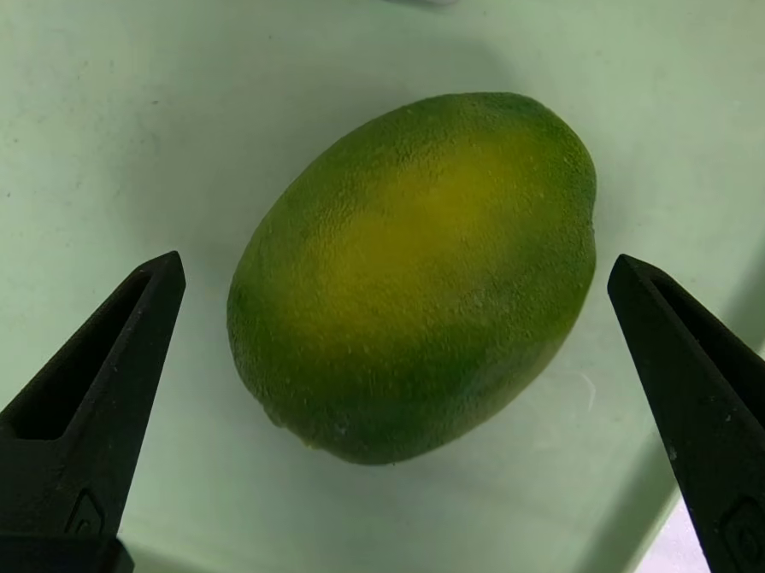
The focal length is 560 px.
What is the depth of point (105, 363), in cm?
8.4
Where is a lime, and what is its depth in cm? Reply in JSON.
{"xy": [413, 276], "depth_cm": 9.3}
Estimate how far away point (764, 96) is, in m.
0.134
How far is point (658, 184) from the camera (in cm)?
14.1
